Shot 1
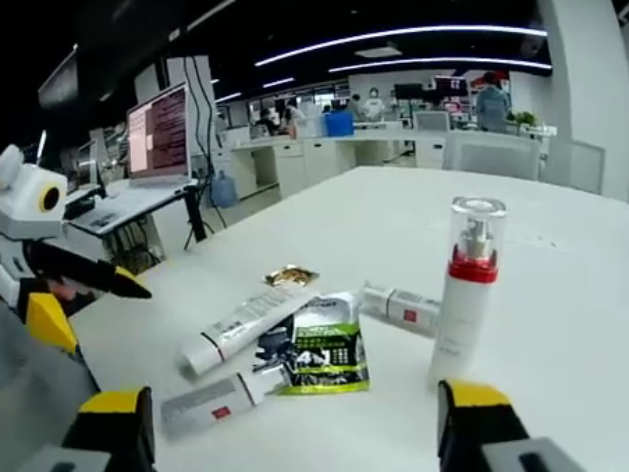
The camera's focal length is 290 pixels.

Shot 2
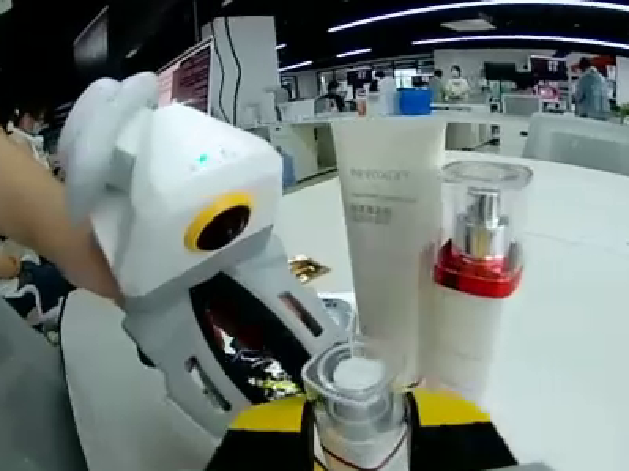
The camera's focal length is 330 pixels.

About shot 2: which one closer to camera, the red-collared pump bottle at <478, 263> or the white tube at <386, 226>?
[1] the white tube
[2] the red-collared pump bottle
[2]

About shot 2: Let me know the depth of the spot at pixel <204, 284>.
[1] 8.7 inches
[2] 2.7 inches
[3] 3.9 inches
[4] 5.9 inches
[4]

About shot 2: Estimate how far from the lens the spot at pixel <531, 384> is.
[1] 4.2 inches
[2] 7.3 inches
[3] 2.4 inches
[2]

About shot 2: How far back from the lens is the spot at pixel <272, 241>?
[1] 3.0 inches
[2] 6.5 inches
[2]

